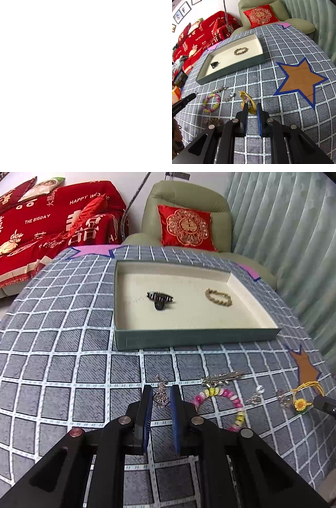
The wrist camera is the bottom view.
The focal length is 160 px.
Q1. What distance is the point at [34, 343] from the camera at in m? Number only.
A1. 0.164

Q2. which is deeper the point at [212, 380] or the point at [218, 334]
A2. point at [218, 334]

Q3. Tell me the distance between the camera and the tray near [194, 337]. (Unit: m) Number only.
A3. 0.203

Q4. The point at [82, 362] is how far from the camera in m? Number only.
A4. 0.167

Q5. Which one is closer to the lens, the point at [41, 350] or the point at [285, 369], in this image?
A5. point at [41, 350]

Q6. distance camera the point at [173, 300]
(Unit: m) Number only.
A6. 0.275

